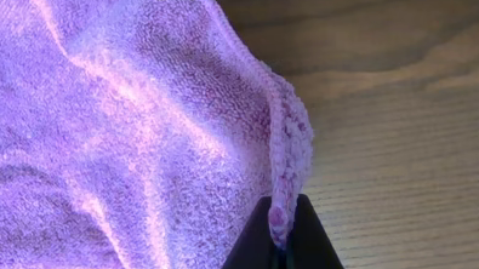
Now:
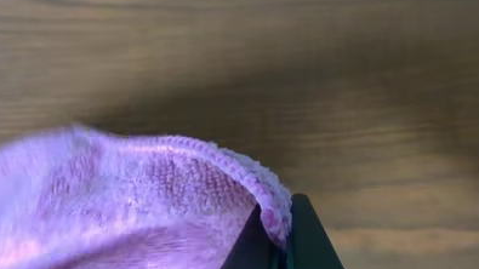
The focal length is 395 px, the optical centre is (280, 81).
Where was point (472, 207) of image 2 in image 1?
[370, 45]
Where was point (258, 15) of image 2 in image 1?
out of view
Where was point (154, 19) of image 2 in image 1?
out of view
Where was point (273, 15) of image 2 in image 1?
out of view
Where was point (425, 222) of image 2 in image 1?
[314, 64]
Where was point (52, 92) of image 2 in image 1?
out of view
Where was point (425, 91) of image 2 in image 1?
out of view
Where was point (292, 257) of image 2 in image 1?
on the gripper
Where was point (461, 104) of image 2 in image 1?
out of view
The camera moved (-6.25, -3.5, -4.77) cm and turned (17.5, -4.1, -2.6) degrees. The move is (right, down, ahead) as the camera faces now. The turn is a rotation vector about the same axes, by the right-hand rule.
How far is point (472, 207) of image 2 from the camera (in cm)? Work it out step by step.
Match in image 1: (370, 45)
Lens distortion: small
Corrected for the turn = (370, 45) rotated by (-17.5, 4.1, 2.6) degrees = (402, 173)
Disparity in x = 402 − 472 = -70 px
Pixels from centre = 402 − 280 = 122 px
Depth = (focal length × move right − pixels from centre × move ahead) ÷ disparity = (395 × (-6.25) − 122 × (-4.77)) ÷ (-70) = (-2468.75 − (-581.94)) ÷ (-70) = -1886.81 ÷ (-70) = 27.0 cm
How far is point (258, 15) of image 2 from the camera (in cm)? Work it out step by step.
Match in image 1: out of view, so can't triangulate
Estimated depth ≈ 32.7 cm
